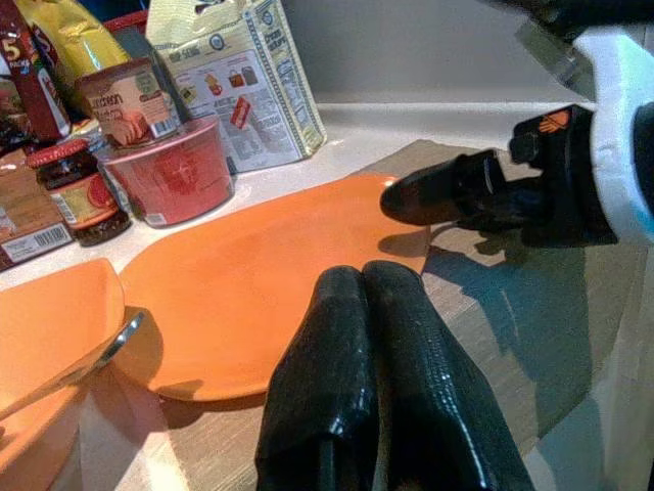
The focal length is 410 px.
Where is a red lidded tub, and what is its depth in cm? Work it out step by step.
Pixel: (169, 168)
Opposite edges: (127, 192), (226, 158)
Size in the image = √((226 − 127)² + (192 − 158)²) = 105 px
Physical size ≈ 10.3 cm
Distance from the camera = focal length × physical size ÷ size in the image = 410 × 10.3 ÷ 105 = 40.2 cm
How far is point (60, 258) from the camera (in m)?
0.427
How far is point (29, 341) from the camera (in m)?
0.222
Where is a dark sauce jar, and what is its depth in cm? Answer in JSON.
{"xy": [76, 195], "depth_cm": 41.1}
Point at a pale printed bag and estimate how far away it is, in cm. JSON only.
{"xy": [240, 77], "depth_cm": 44.0}
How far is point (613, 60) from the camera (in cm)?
14.9
